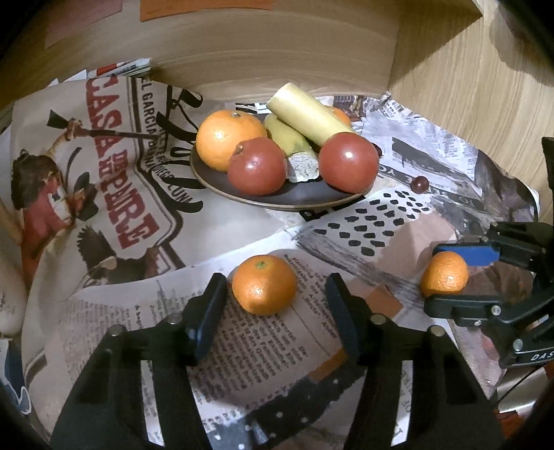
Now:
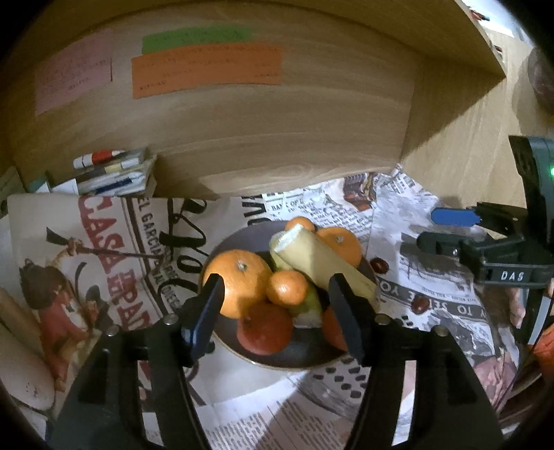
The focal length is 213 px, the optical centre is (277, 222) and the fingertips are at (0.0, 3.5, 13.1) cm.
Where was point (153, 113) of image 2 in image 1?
[158, 32]
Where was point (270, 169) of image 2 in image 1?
[264, 80]
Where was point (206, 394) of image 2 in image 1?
[188, 253]
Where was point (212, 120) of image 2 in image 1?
[211, 36]
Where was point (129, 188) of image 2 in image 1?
[135, 71]
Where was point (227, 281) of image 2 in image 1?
[220, 128]
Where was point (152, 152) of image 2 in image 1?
[155, 63]
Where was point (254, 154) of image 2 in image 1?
[248, 66]
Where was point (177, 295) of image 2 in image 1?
[169, 169]
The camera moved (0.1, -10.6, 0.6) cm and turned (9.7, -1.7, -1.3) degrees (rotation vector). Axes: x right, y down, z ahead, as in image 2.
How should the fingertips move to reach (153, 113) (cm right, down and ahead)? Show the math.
Match in image 1: (158, 32)
Lens distortion: too large to triangulate
Estimated depth ≈ 22.1 cm
Right of the camera ≈ -16.5 cm
Down from the camera ≈ -14.5 cm
Offset = (right, down, depth) − fingertips = (-16.5, -14.5, 22.1) − (0.0, 3.5, 13.1) = (-16.5, -18.0, 9.0) cm
Between the fingers? no
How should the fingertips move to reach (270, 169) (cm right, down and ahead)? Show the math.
Match in image 1: (264, 80)
Lens distortion: too large to triangulate
Estimated depth ≈ 34.4 cm
Right of the camera ≈ -1.0 cm
Down from the camera ≈ -8.9 cm
Offset = (right, down, depth) − fingertips = (-1.0, -8.9, 34.4) − (0.0, 3.5, 13.1) = (-1.0, -12.4, 21.3) cm
Between the fingers? no
